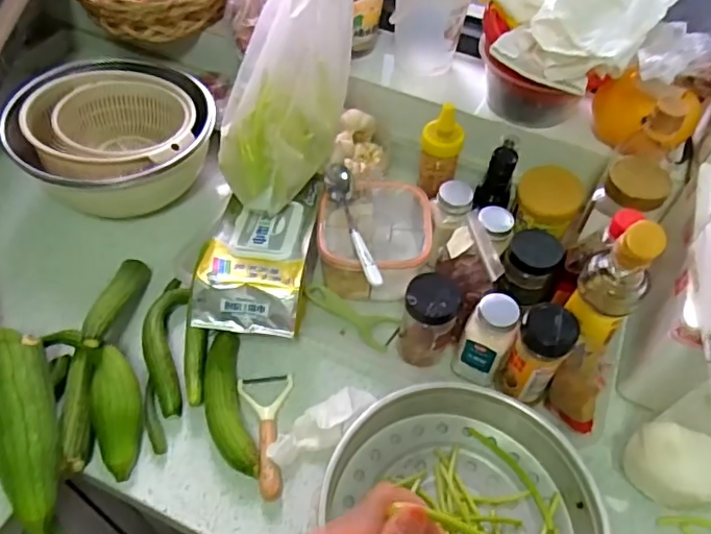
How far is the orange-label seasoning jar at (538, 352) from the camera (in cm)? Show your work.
Edges: (563, 306), (514, 398)
Physical size across the view ≈ 10.9 cm
Apparent size = √((563 − 514)² + (398 − 306)²) = 104 px
Focal length ≈ 580 px
Depth = focal length × physical size ÷ apparent size = 580 × 10.9 ÷ 104 = 60.8 cm
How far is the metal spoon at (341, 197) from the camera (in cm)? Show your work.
Edges: (333, 163), (371, 285)
Physical size across the view ≈ 15.0 cm
Apparent size = √((371 − 333)² + (285 − 163)²) = 128 px
Depth = focal length × physical size ÷ apparent size = 580 × 15.0 ÷ 128 = 68.0 cm
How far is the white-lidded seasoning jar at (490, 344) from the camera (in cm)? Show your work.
Edges: (506, 294), (469, 380)
Physical size across the view ≈ 10.5 cm
Apparent size = √((506 − 469)² + (380 − 294)²) = 94 px
Depth = focal length × physical size ÷ apparent size = 580 × 10.5 ÷ 94 = 64.8 cm
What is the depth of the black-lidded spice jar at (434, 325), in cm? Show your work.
Edges: (441, 274), (411, 364)
Physical size across the view ≈ 10.7 cm
Apparent size = √((441 − 411)² + (364 − 274)²) = 95 px
Depth = focal length × physical size ÷ apparent size = 580 × 10.7 ÷ 95 = 65.3 cm
